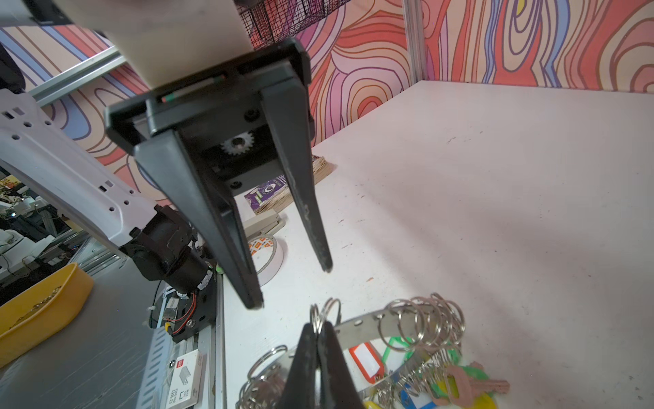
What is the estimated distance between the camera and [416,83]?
74.4 cm

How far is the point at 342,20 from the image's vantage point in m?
0.60

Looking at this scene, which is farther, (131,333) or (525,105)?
(525,105)

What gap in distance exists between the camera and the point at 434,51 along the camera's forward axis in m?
0.67

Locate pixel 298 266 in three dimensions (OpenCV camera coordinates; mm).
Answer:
(-29, 94, 369)

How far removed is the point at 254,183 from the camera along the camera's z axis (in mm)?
149

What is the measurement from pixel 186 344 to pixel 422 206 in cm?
40.7

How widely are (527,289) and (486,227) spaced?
3.24 inches

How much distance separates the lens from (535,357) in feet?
0.63

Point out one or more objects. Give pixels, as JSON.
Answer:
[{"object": "small split ring", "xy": [325, 309]}]

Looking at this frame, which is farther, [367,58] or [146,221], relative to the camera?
[367,58]

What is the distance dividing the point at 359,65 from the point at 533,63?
39.4cm

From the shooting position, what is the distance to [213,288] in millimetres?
394

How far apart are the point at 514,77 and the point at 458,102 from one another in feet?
0.41

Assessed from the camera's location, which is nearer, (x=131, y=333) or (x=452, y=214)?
(x=452, y=214)

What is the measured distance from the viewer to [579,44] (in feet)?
1.33

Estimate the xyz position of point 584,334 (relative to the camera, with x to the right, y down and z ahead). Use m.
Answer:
(0.225, 0.102, 0.191)

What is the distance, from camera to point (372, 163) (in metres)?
0.50
